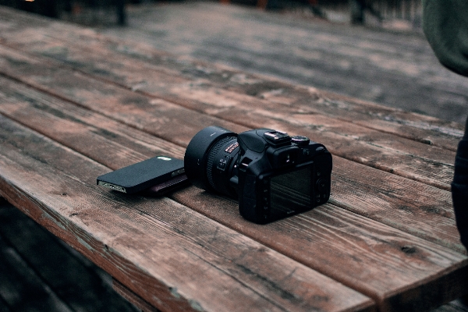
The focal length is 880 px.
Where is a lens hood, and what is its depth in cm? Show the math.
Pixel: (202, 154)
Edges: (192, 183), (214, 125)
Apparent size = √((214 − 192)² + (183 − 125)²) = 62 px
Real size ≈ 7.0 cm
Distance from the camera = focal length × real size ÷ apparent size = 880 × 7.0 ÷ 62 = 99.4 cm
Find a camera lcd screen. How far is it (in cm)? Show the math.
Pixel: (291, 192)
Edges: (271, 216), (311, 165)
Apparent size = √((311 − 271)² + (216 − 165)²) = 65 px
Real size ≈ 6.9 cm
Distance from the camera = focal length × real size ÷ apparent size = 880 × 6.9 ÷ 65 = 93.4 cm
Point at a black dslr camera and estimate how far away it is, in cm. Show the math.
Pixel: (260, 170)
Edges: (186, 154), (329, 186)
Apparent size = √((329 − 186)² + (186 − 154)²) = 147 px
Real size ≈ 15.7 cm
Distance from the camera = focal length × real size ÷ apparent size = 880 × 15.7 ÷ 147 = 94.0 cm
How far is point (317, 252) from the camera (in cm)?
87.8
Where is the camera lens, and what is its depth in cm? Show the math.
Pixel: (212, 159)
Edges: (210, 189), (214, 126)
Apparent size = √((214 − 210)² + (189 − 126)²) = 63 px
Real size ≈ 7.1 cm
Distance from the camera = focal length × real size ÷ apparent size = 880 × 7.1 ÷ 63 = 99.2 cm
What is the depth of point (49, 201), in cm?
99.8
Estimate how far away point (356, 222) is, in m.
0.939
